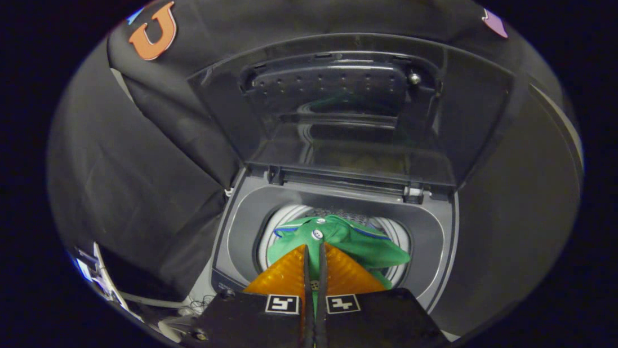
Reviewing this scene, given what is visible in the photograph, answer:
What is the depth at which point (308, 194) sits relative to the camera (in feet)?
0.83

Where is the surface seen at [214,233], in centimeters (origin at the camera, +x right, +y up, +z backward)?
(-74.0, -52.9, -119.9)

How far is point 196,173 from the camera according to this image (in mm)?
878

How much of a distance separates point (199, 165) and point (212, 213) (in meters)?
0.52

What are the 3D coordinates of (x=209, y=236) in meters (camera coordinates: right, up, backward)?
(-0.766, -0.544, -1.153)

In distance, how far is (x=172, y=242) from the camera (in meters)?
0.78

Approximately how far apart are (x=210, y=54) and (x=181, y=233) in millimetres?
1119

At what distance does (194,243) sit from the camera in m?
1.00

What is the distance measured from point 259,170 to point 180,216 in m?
0.96

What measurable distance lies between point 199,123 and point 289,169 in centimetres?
66.2

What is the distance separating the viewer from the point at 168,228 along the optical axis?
0.76 metres

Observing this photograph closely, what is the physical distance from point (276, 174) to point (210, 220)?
124.4 cm

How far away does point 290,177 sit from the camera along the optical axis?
0.26 m

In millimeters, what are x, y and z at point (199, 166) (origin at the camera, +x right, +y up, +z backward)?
(-612, 50, -882)

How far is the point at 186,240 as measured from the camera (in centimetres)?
93.0

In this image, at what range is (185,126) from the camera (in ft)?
2.17

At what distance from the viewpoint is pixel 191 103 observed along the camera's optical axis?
0.54 m
